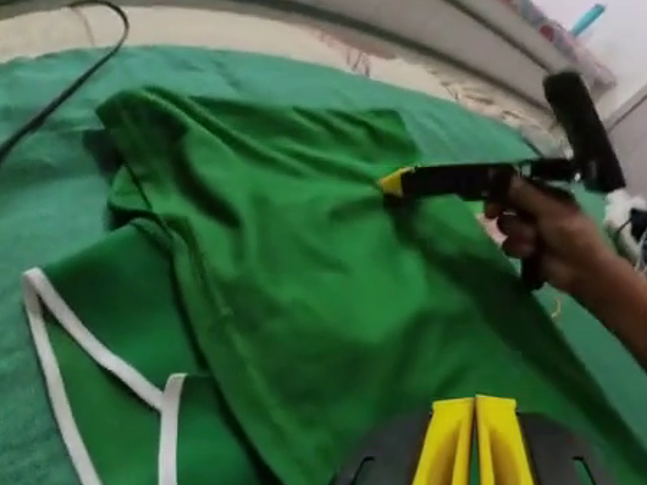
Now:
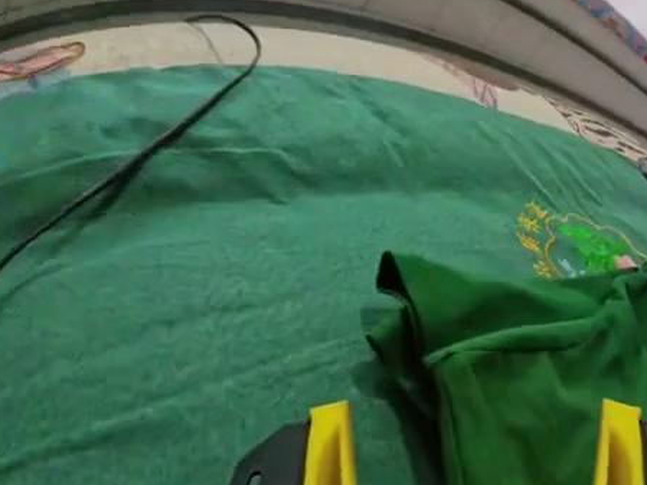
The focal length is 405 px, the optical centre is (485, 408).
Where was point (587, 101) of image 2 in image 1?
[475, 71]
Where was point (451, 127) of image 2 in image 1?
[309, 94]
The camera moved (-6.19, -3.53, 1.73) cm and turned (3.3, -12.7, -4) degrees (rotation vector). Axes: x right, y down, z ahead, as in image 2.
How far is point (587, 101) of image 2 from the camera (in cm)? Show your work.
Same point in image 1: (475, 71)
Lens distortion: too large to triangulate
Estimated depth ≈ 169.7 cm
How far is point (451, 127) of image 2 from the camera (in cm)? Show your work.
Same point in image 1: (309, 94)
Lens distortion: too large to triangulate
Estimated depth ≈ 45.5 cm
